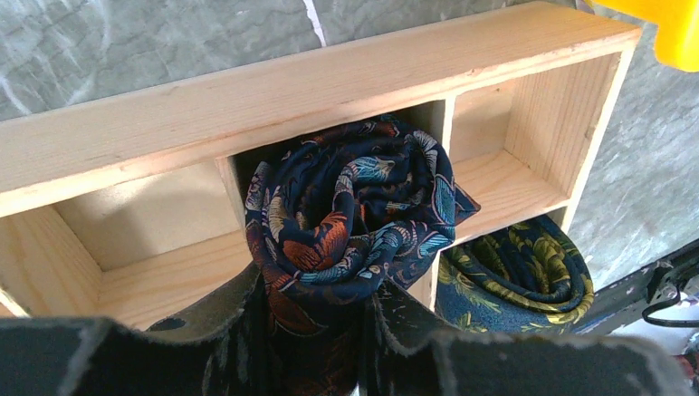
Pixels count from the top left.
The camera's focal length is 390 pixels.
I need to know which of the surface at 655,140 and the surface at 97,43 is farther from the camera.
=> the surface at 655,140
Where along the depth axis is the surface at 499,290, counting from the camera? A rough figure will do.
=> 7 in
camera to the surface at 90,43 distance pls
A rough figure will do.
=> 5 in
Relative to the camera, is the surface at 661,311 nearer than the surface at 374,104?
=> no
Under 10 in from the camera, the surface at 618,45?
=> yes
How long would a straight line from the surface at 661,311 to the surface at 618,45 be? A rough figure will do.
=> 20 in
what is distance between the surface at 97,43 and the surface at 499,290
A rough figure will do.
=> 7 in
